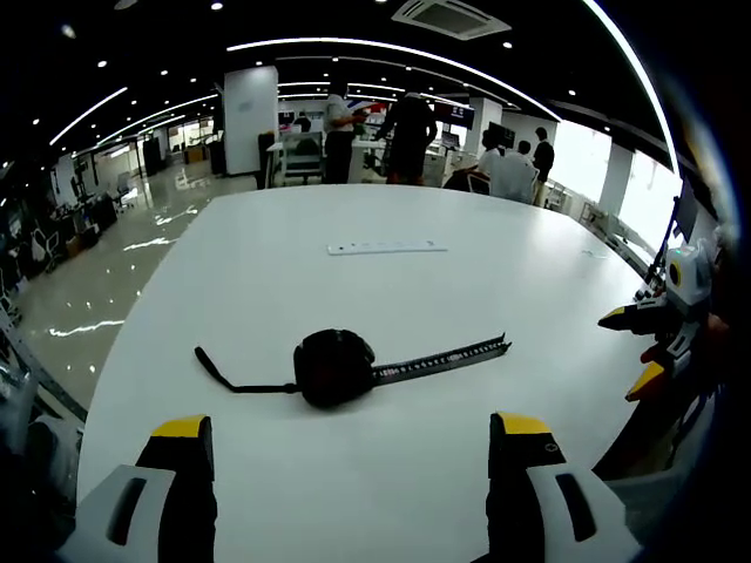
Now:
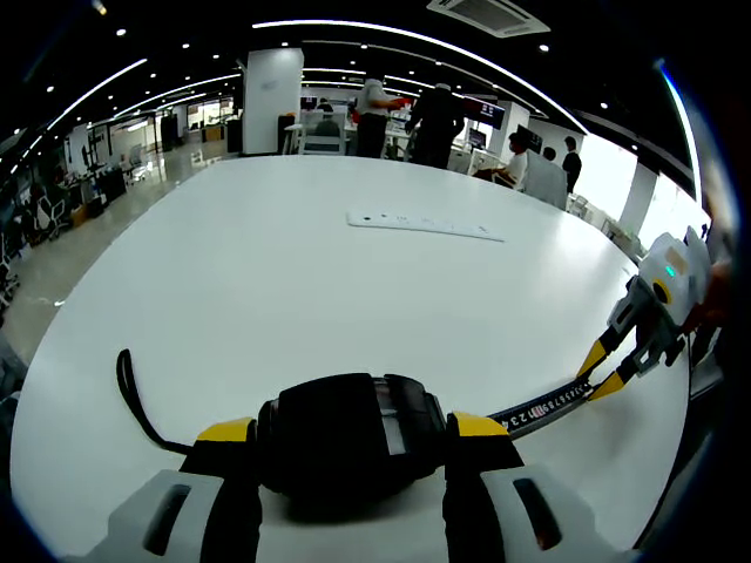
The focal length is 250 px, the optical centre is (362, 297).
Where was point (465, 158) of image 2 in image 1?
[439, 162]
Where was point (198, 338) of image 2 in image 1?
[248, 332]
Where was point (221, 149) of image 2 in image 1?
[204, 170]
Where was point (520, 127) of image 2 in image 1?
[491, 124]
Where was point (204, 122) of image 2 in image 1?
[185, 144]
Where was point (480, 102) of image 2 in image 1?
[451, 104]
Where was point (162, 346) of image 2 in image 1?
[224, 340]
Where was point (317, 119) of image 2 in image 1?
[296, 135]
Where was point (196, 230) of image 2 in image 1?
[223, 264]
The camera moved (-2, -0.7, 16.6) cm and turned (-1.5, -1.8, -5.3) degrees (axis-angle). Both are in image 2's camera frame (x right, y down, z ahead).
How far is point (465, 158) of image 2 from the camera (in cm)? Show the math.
In image 1: (439, 162)
Lens distortion: too large to triangulate
Depth ≈ 311.2 cm
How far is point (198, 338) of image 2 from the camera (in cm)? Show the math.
In image 1: (248, 332)
Lens distortion: too large to triangulate
Depth ≈ 18.1 cm
